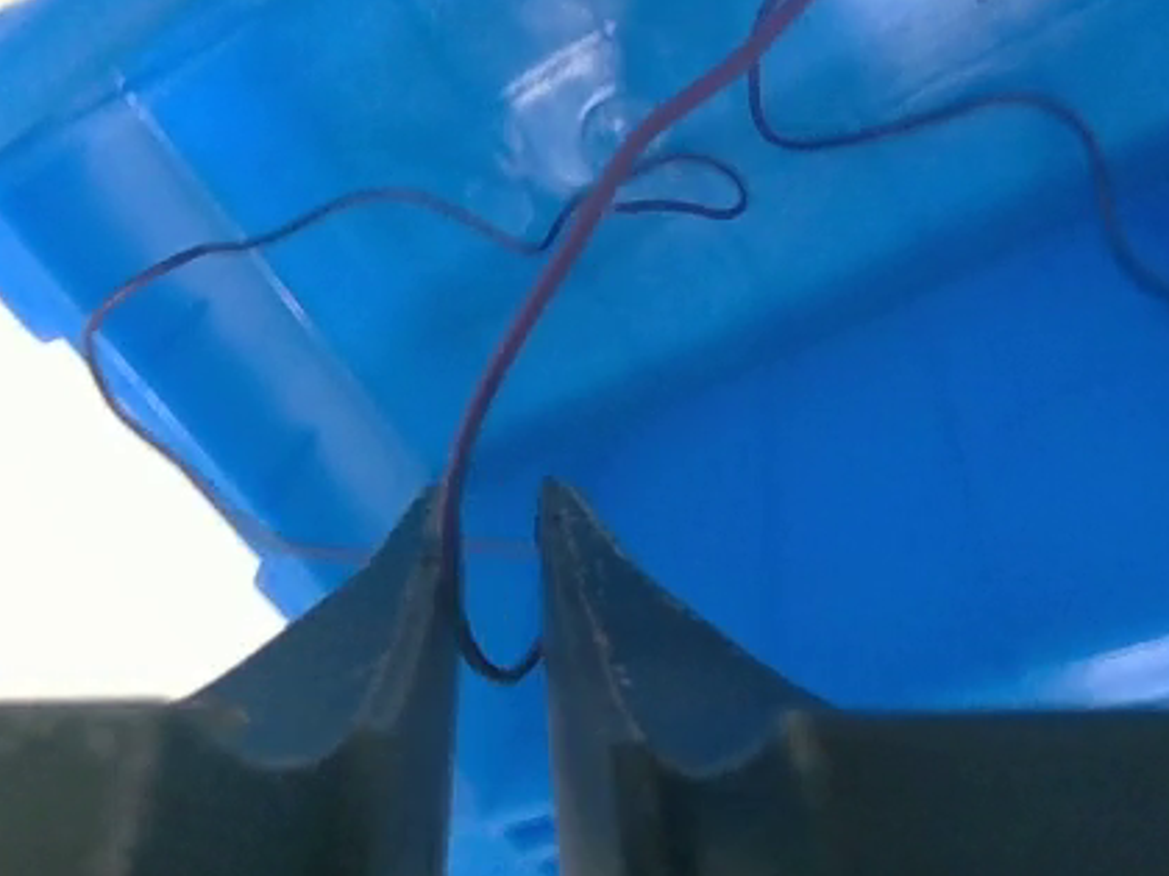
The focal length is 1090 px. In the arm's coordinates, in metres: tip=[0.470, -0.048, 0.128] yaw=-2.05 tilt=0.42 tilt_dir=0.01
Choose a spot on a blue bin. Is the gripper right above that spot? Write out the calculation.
Blue bin: pixel (883, 415)
Going straight down, the gripper lands at: (603, 214)
Error right in the picture ≈ 0.061 m
Error up in the picture ≈ -0.024 m
Picture right, in the arm's axes = (cos(yaw), sin(yaw)) = (cos(-2.05), sin(-2.05)) = (-0.461, -0.887)
Picture up, in the arm's axes = (-sin(yaw), cos(yaw)) = (0.887, -0.461)
Move = error right × picture right + error up × picture up = 0.061 × (-0.461, -0.887) + (-0.024) × (0.887, -0.461) = (-0.049, -0.043) m
Goal = tip + move = (0.470, -0.048) + (-0.049, -0.043) = (0.421, -0.091) m
Length of the move = √((-0.049)² + (-0.043)²) = 0.065 m
Lined up (within 0.02 m)? 0.065 ≥ 0.02, so no
